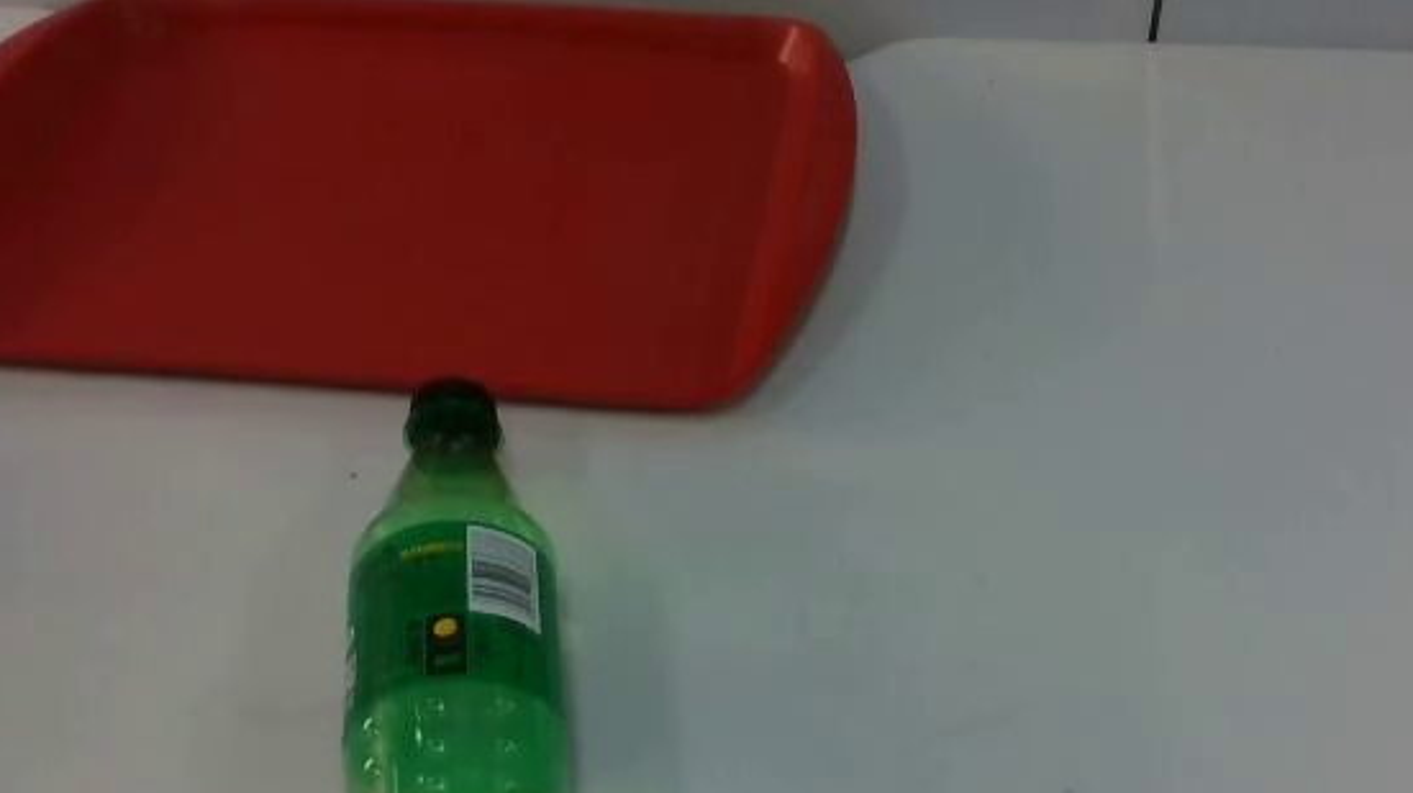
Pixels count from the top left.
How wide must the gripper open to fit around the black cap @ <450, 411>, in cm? 2.8 centimeters
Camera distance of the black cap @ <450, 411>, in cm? That's 51.6 centimeters.
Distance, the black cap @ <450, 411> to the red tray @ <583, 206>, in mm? Close to 172 millimeters.
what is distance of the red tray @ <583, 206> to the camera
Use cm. 65.2 centimeters or so.
